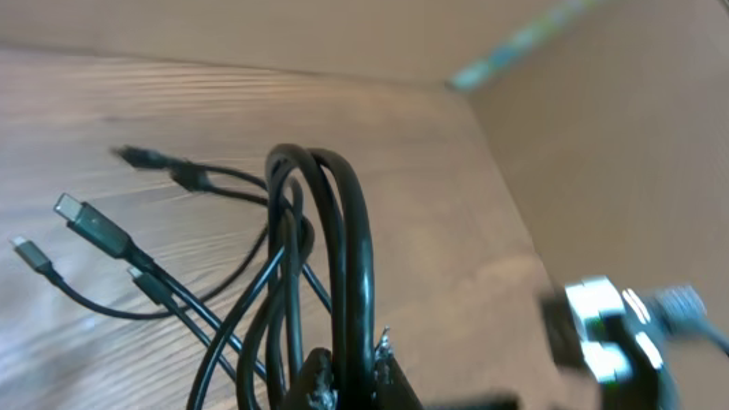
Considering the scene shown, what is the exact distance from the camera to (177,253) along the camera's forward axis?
1.436 feet

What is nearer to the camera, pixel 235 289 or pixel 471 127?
pixel 235 289

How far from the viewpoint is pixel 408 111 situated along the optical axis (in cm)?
82.3

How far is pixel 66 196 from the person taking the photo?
15.00 inches

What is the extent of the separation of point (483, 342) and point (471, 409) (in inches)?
18.29

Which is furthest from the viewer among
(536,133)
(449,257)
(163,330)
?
(536,133)

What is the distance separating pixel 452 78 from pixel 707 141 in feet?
1.520

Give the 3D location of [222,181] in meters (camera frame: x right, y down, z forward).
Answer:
(-0.162, -0.027, 0.506)

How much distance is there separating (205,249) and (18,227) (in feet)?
0.522

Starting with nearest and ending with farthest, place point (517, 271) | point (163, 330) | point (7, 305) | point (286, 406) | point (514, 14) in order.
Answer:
point (286, 406) < point (7, 305) < point (163, 330) < point (514, 14) < point (517, 271)

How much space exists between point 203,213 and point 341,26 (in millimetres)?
318

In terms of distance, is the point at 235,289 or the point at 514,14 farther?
the point at 514,14

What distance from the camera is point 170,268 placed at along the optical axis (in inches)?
16.87

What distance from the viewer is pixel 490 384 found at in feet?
2.186

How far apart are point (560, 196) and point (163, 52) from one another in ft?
2.483

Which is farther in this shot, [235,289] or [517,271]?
[517,271]

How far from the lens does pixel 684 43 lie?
0.737 metres

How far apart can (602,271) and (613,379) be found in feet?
2.454

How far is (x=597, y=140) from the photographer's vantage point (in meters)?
0.845

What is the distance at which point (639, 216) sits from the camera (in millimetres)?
812

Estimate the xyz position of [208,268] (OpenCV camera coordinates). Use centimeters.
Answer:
(-16.0, 6.5, 45.3)

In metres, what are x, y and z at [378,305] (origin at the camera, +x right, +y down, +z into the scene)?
(0.018, 0.133, 0.584)

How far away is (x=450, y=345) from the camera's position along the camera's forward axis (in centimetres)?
64.6
